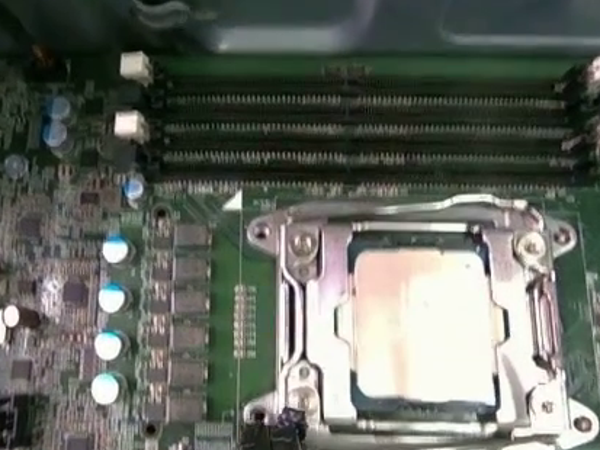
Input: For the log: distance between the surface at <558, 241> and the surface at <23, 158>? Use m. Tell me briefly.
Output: The real-world distance between the surface at <558, 241> and the surface at <23, 158> is approximately 0.176 m.
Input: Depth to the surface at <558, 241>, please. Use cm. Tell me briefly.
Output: The estimated depth of the surface at <558, 241> from the camera is 19.2 cm.
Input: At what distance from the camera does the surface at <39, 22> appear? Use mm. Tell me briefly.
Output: The z-distance from the camera to the surface at <39, 22> is 175 mm.
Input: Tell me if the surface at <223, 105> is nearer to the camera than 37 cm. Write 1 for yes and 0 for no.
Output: 1
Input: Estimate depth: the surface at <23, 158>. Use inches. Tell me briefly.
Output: In this image, the depth of the surface at <23, 158> is roughly 7.2 in.
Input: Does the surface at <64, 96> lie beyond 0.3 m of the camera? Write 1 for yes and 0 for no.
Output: 0
